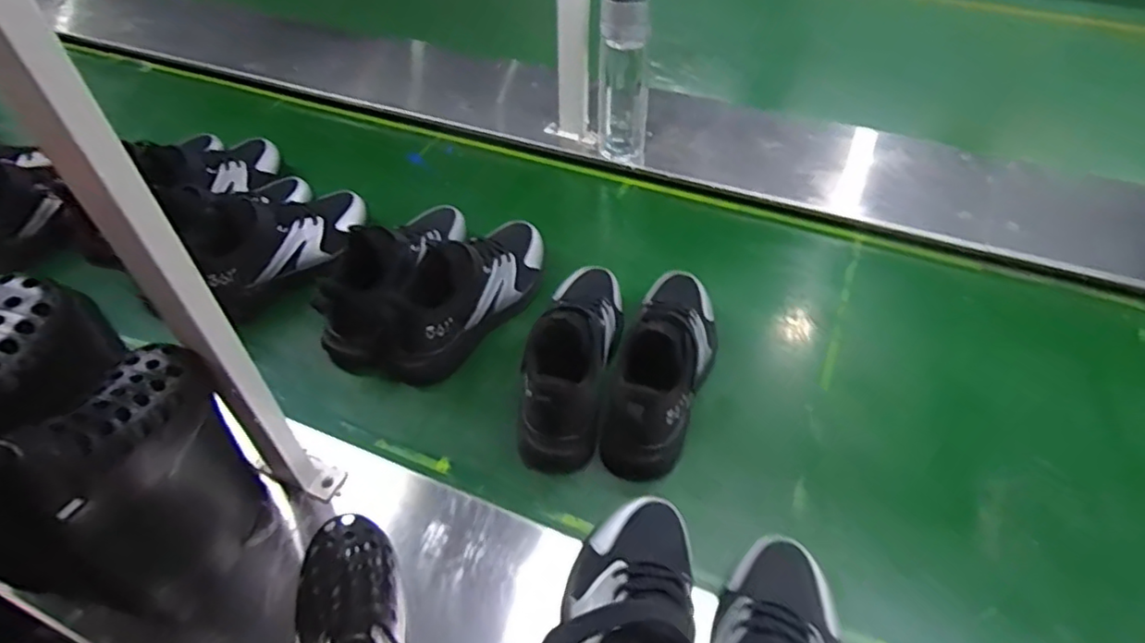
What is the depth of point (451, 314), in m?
0.687
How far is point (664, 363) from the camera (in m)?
0.611
